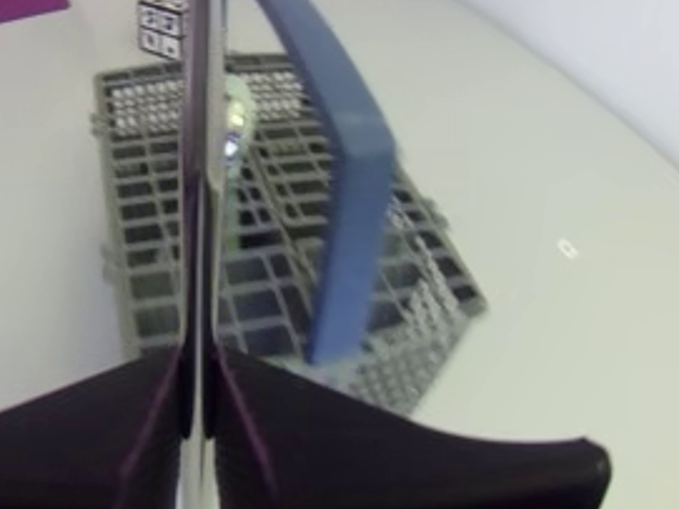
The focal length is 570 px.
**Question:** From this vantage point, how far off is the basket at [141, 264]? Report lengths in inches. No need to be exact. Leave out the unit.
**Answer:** 9

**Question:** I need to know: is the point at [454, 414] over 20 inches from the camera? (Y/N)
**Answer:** N

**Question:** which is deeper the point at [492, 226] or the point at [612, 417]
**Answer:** point at [492, 226]

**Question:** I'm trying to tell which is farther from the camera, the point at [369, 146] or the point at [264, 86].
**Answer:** point at [264, 86]

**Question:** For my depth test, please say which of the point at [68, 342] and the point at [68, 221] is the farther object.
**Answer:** point at [68, 221]

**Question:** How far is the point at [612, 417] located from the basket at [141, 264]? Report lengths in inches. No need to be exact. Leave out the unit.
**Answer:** 13

